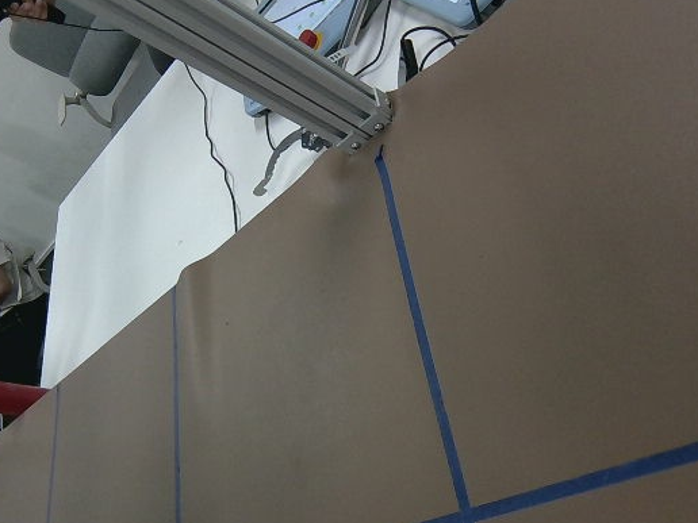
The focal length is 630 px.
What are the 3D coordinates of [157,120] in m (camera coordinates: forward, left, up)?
(1.370, 0.420, 0.309)

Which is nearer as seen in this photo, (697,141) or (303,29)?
(697,141)

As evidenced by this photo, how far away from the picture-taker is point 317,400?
599 mm

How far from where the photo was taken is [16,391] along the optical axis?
4.109ft

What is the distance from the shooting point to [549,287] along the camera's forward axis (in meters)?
0.456

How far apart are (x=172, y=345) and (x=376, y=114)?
1.419ft

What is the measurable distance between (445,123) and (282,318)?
0.873 feet

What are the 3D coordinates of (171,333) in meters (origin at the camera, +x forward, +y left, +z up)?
(0.848, 0.244, -0.098)

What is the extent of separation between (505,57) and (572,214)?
167 millimetres

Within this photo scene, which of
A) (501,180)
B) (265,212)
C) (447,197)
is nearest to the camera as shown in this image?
(501,180)

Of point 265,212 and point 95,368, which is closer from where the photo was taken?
point 265,212

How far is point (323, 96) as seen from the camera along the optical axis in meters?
0.584

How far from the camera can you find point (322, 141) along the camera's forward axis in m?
0.850

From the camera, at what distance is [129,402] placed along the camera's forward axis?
2.904ft

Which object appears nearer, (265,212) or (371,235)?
(371,235)

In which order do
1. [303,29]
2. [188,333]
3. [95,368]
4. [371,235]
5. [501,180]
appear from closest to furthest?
[501,180] → [371,235] → [188,333] → [303,29] → [95,368]

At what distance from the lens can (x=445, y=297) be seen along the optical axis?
1.707 ft

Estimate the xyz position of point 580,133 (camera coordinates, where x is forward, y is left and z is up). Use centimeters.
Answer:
(47.2, -17.1, 9.5)

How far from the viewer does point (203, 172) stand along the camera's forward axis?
3.730 ft

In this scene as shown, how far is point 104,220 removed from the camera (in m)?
1.445

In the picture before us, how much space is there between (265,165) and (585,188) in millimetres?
613

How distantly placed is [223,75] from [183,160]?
2.309ft

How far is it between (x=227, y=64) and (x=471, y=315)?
0.294 meters
